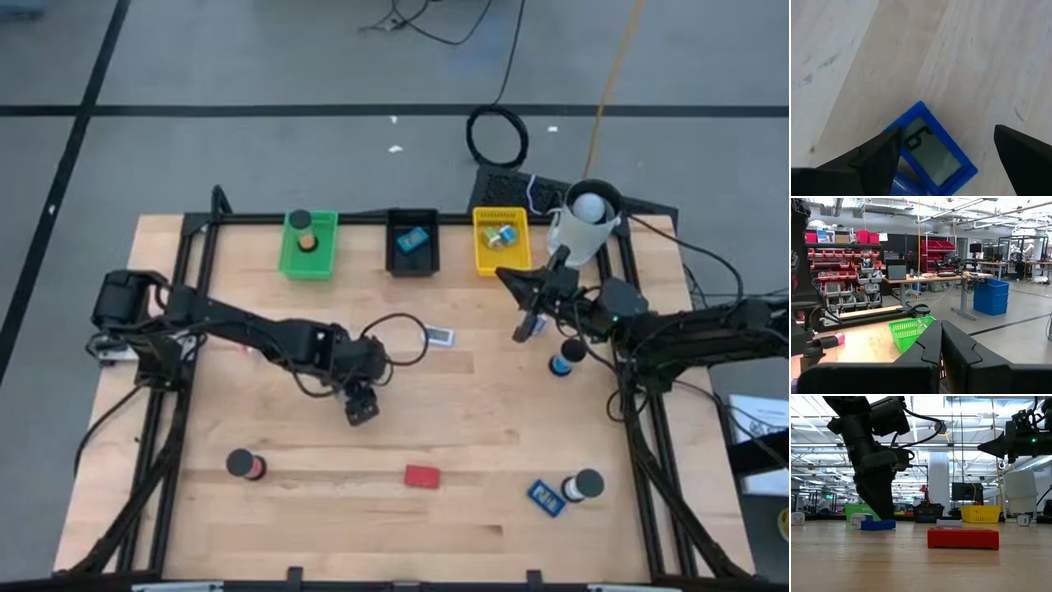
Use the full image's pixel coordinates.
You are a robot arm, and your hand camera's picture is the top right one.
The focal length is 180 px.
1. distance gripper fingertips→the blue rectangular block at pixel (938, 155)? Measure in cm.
2.1 cm.
